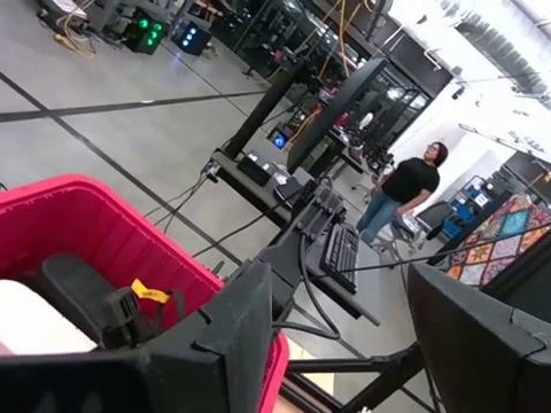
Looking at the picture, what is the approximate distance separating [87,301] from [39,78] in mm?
2987

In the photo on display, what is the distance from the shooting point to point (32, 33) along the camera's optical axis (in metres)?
3.40

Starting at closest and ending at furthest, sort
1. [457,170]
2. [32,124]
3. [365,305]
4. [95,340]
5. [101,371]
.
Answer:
[101,371], [95,340], [365,305], [32,124], [457,170]

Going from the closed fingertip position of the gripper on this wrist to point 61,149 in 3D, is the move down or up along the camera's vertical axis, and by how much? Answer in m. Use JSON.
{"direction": "up", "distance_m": 0.380}

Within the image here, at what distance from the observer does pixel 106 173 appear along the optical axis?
8.449 ft

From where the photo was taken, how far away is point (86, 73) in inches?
137.68

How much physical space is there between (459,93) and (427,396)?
401.2 cm

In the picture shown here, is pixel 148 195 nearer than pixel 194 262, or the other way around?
pixel 194 262

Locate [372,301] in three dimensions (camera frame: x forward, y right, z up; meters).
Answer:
(1.314, 0.352, -0.342)

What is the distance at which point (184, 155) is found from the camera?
138.14 inches

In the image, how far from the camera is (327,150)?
392.6 cm

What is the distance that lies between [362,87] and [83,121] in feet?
8.02

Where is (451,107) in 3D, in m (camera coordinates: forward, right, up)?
(5.094, 2.509, 1.415)

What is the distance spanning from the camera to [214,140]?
4.24 m

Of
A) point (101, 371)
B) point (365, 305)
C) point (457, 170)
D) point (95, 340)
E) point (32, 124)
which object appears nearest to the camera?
point (101, 371)

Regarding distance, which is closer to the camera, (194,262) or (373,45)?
(194,262)

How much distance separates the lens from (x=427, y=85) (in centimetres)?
518.0

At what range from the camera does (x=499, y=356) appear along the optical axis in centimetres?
6.0

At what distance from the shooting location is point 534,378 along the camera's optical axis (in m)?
0.05

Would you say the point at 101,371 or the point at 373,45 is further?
the point at 373,45

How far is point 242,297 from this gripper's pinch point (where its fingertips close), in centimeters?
3.8

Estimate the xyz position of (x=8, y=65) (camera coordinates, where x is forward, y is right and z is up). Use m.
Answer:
(2.808, -1.889, 1.001)

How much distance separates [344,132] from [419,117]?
181.7cm

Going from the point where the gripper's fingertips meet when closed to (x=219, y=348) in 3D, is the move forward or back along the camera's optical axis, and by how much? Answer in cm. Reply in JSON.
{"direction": "back", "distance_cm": 4.8}

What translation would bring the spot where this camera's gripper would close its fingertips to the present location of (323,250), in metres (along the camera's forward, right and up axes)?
(1.272, 0.161, -0.144)

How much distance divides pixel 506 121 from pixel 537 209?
154.7 cm

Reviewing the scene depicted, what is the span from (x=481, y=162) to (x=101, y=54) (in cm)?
481.6
